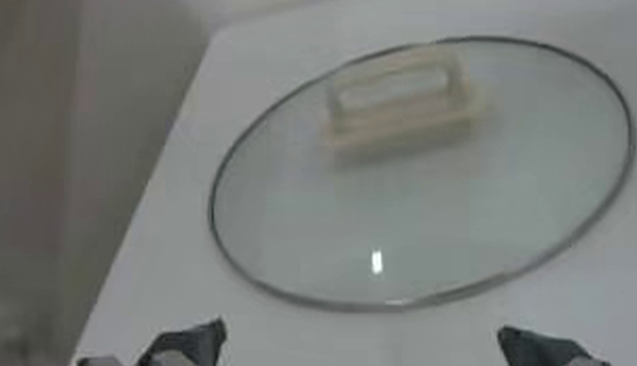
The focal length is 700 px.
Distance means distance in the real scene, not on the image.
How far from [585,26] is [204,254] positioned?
331 mm

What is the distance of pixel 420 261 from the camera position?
0.377 metres

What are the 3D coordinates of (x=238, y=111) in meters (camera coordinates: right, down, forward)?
(-0.067, -0.060, 0.584)

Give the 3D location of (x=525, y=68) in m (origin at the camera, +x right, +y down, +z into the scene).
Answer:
(0.149, -0.082, 0.495)

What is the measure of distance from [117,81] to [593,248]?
0.608 m

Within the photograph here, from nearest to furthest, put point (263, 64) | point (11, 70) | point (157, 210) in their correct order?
point (157, 210) < point (263, 64) < point (11, 70)

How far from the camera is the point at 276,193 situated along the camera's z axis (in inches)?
18.26

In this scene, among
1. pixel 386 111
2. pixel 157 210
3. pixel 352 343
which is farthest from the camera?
pixel 157 210

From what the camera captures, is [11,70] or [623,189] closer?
[623,189]

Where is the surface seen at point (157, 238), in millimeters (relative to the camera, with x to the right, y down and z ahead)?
(-108, 37, 473)

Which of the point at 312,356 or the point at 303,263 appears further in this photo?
the point at 303,263

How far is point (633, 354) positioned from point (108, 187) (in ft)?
2.413

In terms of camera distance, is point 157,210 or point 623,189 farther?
point 157,210

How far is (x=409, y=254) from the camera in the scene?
38.2cm

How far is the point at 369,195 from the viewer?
43.3cm

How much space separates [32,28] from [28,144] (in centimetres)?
16.6

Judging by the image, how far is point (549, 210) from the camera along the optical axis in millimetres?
378

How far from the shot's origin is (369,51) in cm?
59.8

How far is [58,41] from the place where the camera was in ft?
2.565

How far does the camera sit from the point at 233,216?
0.459 meters

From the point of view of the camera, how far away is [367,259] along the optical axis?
0.390 m

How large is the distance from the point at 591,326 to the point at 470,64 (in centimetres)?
25.8

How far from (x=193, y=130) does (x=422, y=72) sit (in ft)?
0.708
